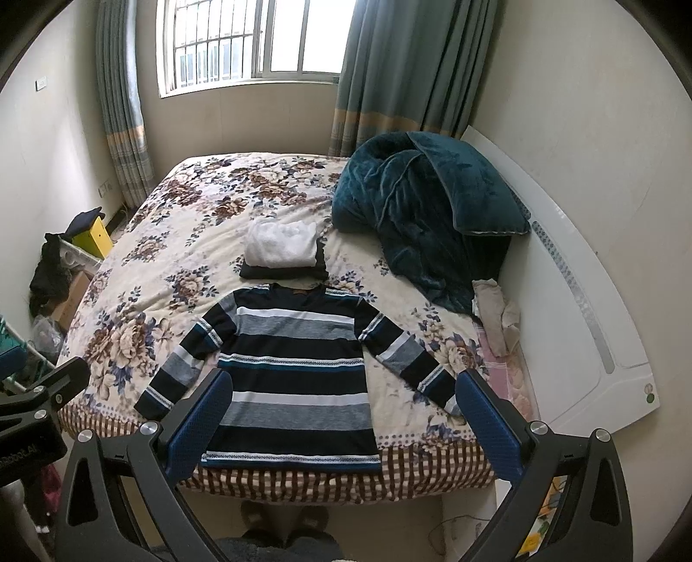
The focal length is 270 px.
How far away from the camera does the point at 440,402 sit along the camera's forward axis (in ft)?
2.482

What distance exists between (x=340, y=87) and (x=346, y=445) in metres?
1.777

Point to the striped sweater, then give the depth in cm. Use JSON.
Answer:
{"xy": [290, 372], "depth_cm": 75.9}

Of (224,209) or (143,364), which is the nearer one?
(143,364)

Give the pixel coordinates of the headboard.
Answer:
(584, 303)

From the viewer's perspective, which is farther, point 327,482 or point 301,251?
point 301,251

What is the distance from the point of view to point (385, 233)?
1020mm

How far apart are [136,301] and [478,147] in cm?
191.7

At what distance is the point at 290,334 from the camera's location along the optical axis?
32.82 inches

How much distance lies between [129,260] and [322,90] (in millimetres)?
1454

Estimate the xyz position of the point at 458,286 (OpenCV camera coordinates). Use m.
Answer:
(0.423, -0.022, 1.006)

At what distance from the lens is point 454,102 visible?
1323mm

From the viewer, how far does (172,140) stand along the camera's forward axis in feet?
4.634

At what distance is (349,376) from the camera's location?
78.1cm

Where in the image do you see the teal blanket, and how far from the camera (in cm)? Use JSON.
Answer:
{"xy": [424, 216], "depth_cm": 100.7}

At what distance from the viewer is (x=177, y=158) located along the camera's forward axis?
1.542 meters

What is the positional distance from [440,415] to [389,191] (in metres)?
0.852

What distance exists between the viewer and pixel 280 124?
1.482 m

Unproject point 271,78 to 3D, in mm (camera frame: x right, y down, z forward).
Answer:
(-521, -1390, 1268)

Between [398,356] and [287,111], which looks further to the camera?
[287,111]
